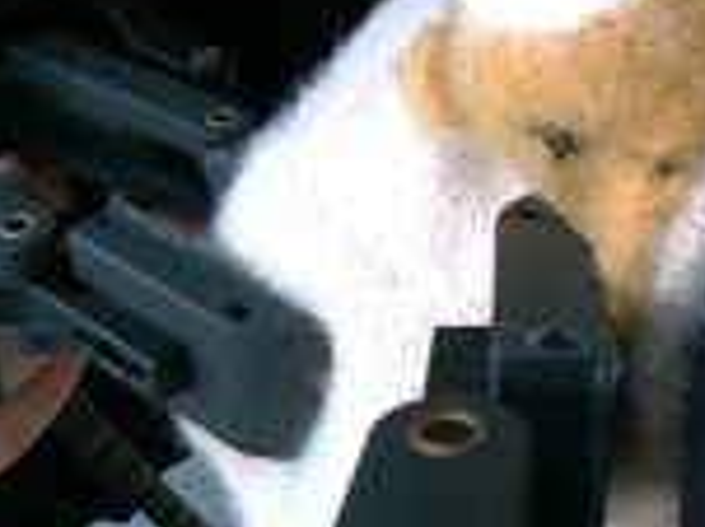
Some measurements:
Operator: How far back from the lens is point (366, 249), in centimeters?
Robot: 14.1 centimeters
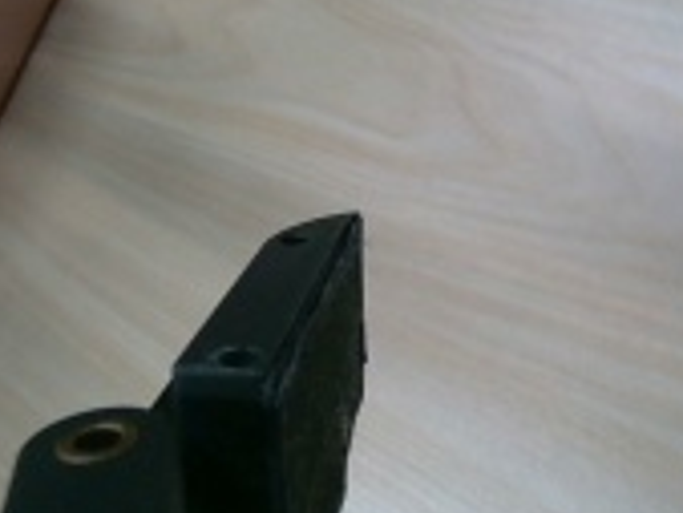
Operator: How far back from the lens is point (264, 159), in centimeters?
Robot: 27.0 centimeters
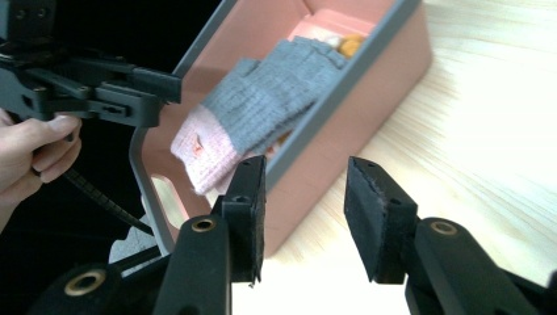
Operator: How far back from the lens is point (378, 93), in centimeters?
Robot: 20.6 centimeters
